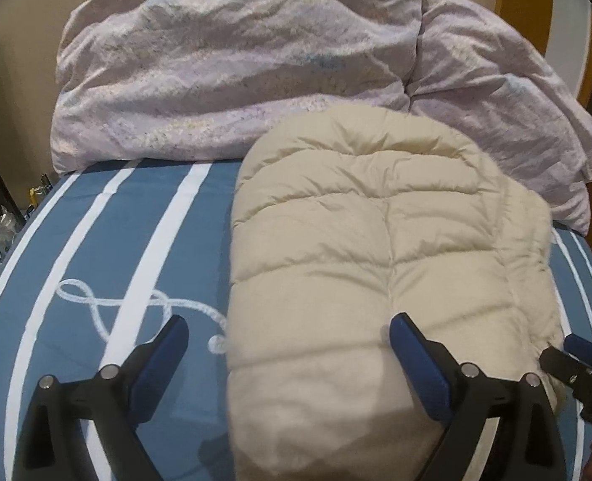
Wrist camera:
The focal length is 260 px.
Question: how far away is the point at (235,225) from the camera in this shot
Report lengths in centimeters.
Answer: ~18.2 cm

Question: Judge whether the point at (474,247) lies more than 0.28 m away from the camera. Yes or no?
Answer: No

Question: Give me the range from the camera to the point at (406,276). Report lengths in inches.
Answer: ~4.8 in

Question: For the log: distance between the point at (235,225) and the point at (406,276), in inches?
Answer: ~4.7 in

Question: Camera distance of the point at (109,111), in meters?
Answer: ~0.277 m

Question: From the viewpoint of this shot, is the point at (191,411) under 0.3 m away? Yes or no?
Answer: Yes

